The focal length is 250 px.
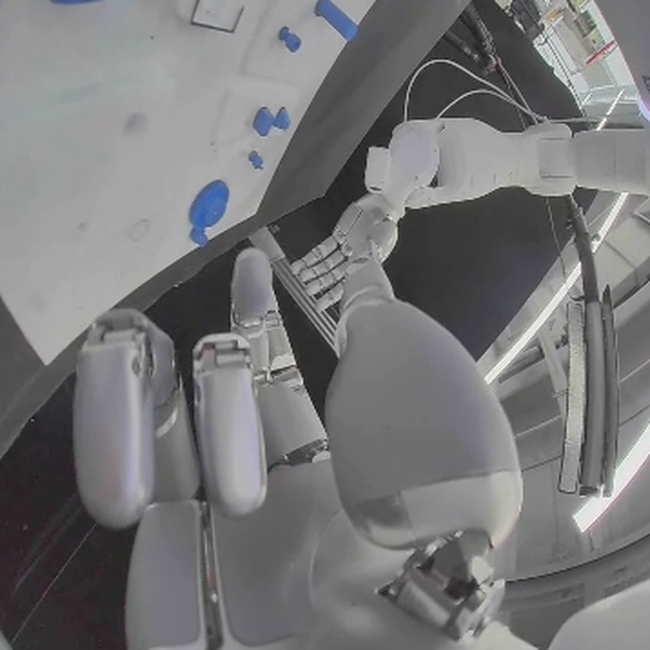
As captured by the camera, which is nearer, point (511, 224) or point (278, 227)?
point (511, 224)

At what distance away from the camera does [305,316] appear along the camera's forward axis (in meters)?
1.083

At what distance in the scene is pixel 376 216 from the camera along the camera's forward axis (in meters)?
0.300

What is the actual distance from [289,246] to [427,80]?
806mm

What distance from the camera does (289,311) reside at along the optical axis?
1.046 metres

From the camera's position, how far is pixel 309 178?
1.953ft

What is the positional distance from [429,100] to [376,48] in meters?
0.491

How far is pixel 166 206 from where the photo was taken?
22.8 cm

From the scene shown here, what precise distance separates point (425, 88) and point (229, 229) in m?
0.755

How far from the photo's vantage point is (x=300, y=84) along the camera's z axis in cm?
25.4

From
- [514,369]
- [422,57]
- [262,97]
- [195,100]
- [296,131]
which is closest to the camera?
[195,100]

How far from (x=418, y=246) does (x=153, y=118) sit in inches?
38.87

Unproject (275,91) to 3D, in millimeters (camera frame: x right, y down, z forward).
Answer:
(-60, -214, 229)

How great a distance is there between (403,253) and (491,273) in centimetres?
39.1

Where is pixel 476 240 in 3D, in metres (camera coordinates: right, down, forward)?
(0.619, -0.275, 0.860)

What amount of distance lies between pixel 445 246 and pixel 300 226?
64.3cm

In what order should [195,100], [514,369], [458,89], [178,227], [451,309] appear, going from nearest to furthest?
[195,100]
[178,227]
[458,89]
[451,309]
[514,369]

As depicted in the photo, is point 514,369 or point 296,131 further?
point 514,369

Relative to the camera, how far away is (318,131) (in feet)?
1.382

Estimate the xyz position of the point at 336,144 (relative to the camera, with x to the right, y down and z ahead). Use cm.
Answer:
(2.7, -36.7, 55.6)

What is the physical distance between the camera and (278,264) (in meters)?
1.089

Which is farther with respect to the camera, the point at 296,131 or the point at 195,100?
the point at 296,131

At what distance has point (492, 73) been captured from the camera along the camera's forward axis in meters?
0.478
